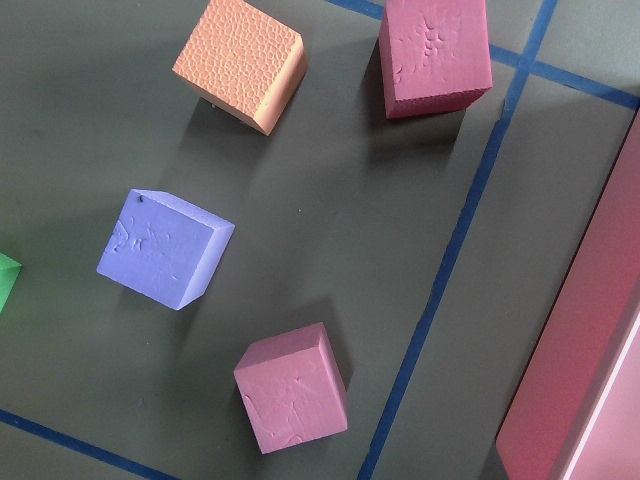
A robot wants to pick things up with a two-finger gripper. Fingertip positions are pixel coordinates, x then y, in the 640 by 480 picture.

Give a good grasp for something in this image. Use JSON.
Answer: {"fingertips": [[107, 240], [222, 285]]}

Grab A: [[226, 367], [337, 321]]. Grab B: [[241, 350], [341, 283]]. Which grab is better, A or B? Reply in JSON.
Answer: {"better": "A", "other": "finger_hits_object"}

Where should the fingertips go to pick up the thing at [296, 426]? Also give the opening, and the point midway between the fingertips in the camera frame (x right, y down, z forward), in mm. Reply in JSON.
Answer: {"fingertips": [[231, 384], [346, 340]], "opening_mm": 90, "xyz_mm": [-23, 89, 332]}

